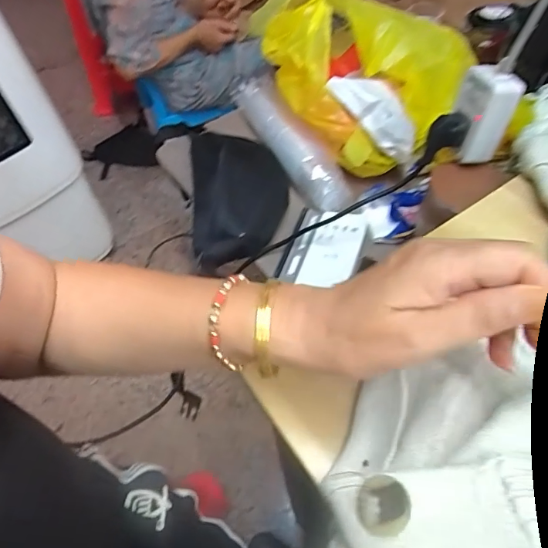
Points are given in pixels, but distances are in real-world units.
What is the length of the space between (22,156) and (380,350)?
96.2 centimetres

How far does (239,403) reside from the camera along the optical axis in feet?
3.449

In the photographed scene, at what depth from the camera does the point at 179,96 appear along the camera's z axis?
1.216 metres

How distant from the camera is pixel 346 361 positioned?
0.706ft

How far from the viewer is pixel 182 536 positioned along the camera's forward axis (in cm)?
33.6

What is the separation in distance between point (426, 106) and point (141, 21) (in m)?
0.729

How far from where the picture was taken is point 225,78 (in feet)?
3.954

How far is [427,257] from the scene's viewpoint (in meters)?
0.199

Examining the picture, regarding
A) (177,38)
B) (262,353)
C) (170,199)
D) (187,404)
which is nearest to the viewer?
(262,353)

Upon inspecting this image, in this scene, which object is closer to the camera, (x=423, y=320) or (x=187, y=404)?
(x=423, y=320)

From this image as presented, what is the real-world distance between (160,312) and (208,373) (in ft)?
2.813

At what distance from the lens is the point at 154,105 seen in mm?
1278

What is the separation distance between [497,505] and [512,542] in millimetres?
15

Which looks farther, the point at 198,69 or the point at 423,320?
the point at 198,69

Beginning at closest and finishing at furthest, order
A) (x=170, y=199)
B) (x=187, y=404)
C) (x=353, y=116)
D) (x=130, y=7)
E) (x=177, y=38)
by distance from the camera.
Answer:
1. (x=353, y=116)
2. (x=187, y=404)
3. (x=130, y=7)
4. (x=177, y=38)
5. (x=170, y=199)

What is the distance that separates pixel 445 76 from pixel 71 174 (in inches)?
31.28

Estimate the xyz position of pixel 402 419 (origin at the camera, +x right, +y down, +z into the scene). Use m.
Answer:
(0.082, 0.092, 0.279)

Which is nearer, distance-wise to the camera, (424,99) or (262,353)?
(262,353)

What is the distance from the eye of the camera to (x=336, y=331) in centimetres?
21.7

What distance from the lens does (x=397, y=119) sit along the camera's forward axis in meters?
0.608

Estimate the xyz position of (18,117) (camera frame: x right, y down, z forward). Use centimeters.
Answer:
(-49.8, -30.4, 85.5)

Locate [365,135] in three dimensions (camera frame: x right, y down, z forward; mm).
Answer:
(126, -191, 605)

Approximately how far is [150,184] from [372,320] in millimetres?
1388
